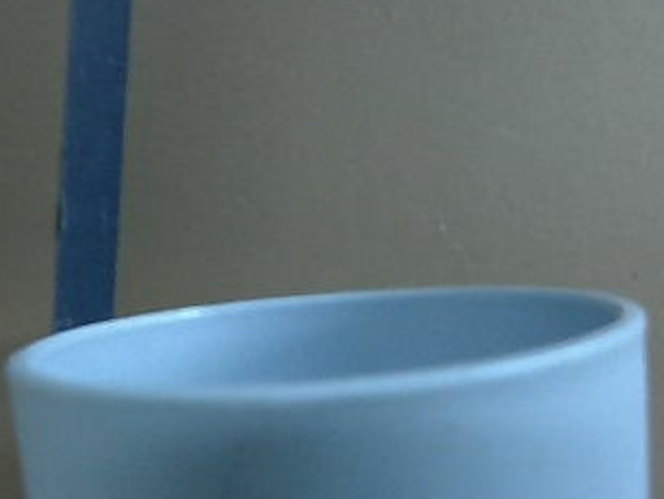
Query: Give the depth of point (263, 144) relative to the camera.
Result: 17.4 cm.
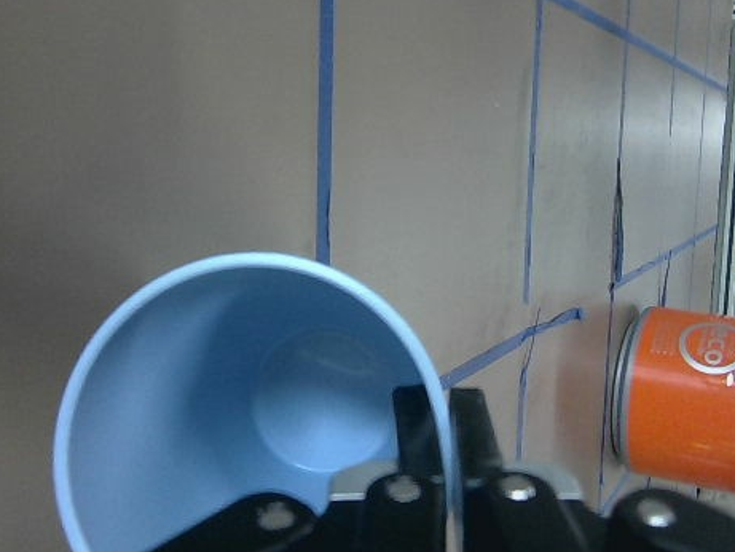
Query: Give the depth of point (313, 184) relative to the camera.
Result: 30.3 cm.
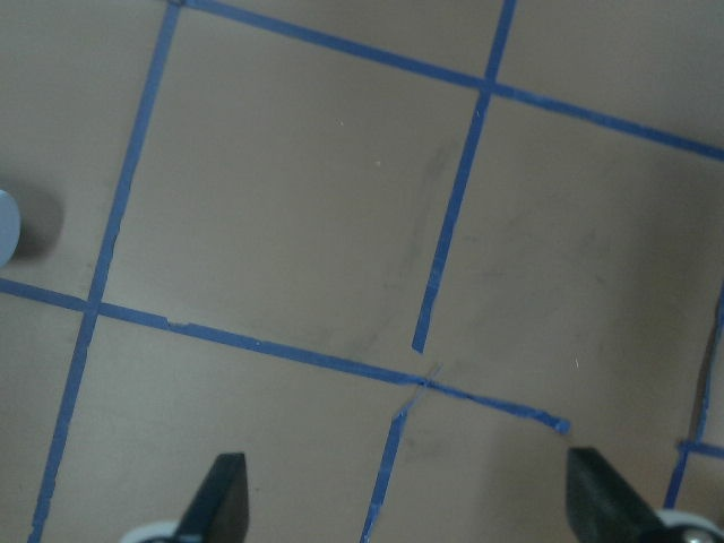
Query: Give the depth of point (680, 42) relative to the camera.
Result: 41.9 cm.
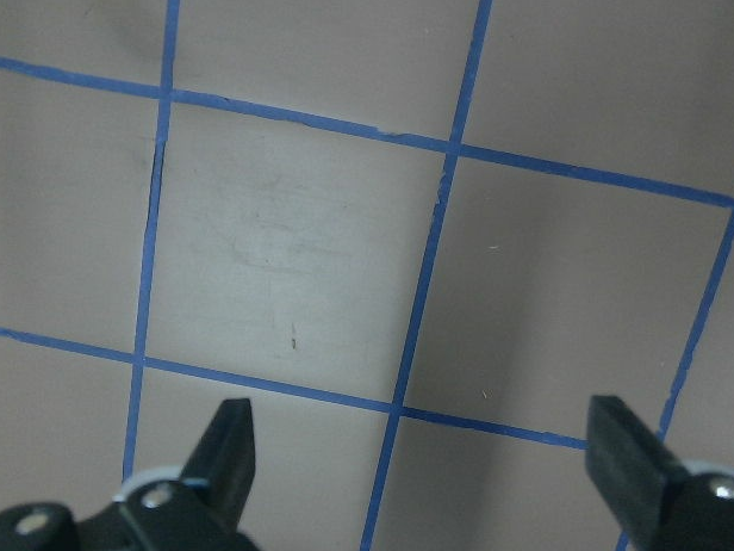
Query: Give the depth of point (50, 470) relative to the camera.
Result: 54.6 cm.
